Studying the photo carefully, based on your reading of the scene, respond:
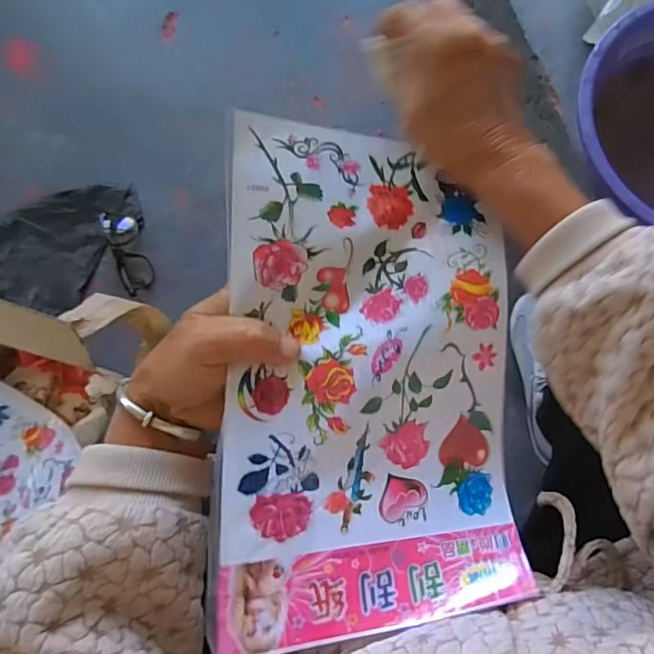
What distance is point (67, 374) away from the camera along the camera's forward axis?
66.5 centimetres

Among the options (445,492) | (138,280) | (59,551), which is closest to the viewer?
(59,551)

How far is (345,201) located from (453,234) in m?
0.070

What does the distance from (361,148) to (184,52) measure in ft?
2.436

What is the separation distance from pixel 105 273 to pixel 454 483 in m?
0.717

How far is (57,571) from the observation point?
26.1cm

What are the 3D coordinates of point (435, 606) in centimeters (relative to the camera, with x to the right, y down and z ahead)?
(6.0, 14.4, 26.7)

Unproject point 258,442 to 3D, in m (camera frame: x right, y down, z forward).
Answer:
(-0.032, 0.060, 0.287)

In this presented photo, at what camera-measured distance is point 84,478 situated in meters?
0.294

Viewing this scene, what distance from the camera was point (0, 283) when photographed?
869mm

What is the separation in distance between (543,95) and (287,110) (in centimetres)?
41.9

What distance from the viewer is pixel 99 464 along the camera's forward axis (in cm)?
29.9

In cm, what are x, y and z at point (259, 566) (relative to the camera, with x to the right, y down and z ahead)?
(-2.8, 11.7, 26.9)

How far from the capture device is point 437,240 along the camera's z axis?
307 millimetres

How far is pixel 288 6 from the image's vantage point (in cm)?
87.3

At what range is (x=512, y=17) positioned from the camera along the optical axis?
62.8cm

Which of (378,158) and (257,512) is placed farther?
(378,158)

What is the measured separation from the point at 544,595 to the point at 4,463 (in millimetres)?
609

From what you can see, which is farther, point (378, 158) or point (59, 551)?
point (378, 158)

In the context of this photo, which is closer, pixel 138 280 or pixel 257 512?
pixel 257 512

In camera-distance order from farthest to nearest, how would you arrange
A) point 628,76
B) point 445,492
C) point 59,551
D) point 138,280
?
point 138,280
point 628,76
point 445,492
point 59,551

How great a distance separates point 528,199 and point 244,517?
22.5 cm

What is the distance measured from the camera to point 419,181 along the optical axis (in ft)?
1.026
